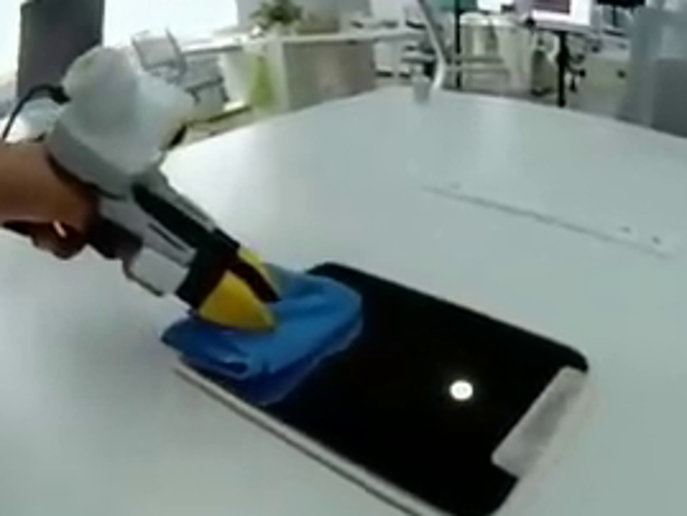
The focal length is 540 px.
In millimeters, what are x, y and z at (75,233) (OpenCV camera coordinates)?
(-175, -21, 325)

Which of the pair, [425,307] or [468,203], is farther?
[468,203]

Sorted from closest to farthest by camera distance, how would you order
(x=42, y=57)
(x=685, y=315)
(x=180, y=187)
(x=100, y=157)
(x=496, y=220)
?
(x=100, y=157) < (x=685, y=315) < (x=496, y=220) < (x=180, y=187) < (x=42, y=57)

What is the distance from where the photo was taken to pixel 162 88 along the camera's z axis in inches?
11.53

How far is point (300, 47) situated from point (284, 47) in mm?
171

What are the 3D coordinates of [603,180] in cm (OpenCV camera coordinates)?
(34.2, -11.3, 64.7)

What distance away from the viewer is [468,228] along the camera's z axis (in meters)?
0.511

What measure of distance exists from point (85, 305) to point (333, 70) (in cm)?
483.4

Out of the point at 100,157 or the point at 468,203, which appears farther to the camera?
the point at 468,203

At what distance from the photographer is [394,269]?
1.446 ft

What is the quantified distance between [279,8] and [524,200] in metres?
4.938

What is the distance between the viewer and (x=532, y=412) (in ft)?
0.912

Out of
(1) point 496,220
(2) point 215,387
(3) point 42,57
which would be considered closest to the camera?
(2) point 215,387

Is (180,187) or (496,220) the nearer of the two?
(496,220)

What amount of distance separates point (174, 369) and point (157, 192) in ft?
0.389

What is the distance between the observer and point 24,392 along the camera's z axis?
0.316 metres

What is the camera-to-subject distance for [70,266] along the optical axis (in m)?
0.494

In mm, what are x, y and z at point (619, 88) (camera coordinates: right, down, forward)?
(1413, -909, 2408)

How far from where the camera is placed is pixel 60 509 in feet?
0.746

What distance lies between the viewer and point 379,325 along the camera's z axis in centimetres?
36.0

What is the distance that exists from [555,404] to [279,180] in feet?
1.536

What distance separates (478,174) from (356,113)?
417 mm

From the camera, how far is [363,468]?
249 millimetres
